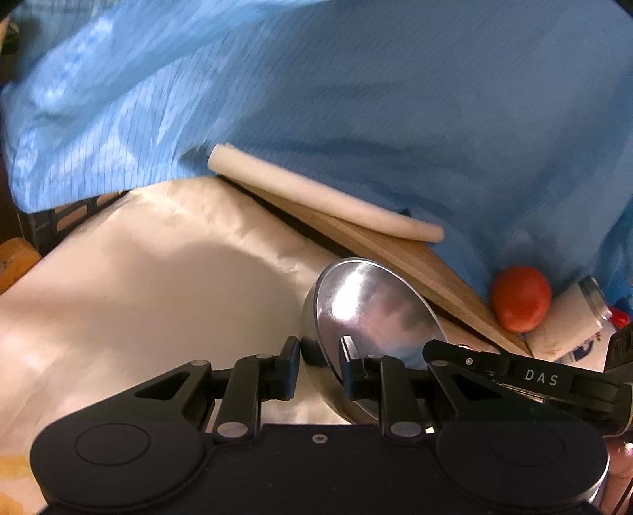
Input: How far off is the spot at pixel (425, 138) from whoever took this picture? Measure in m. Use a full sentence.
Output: From the viewpoint of this photo, the spot at pixel (425, 138) is 0.239 m away.
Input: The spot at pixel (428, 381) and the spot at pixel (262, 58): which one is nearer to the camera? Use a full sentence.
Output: Between the spot at pixel (262, 58) and the spot at pixel (428, 381), the nearer to the camera turns out to be the spot at pixel (428, 381).
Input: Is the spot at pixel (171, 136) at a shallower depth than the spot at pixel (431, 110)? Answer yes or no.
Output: Yes.
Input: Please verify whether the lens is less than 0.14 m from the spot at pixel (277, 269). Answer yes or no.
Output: No.
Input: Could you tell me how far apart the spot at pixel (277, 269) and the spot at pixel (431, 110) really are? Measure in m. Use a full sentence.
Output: Going straight from the spot at pixel (277, 269) to the spot at pixel (431, 110) covers 0.200 m.
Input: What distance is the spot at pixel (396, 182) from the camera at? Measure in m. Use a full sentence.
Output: The distance between the lens and the spot at pixel (396, 182) is 0.278 m.
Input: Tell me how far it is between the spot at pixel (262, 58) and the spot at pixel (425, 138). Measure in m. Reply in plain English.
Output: Straight-line distance, the spot at pixel (262, 58) to the spot at pixel (425, 138): 0.158 m.
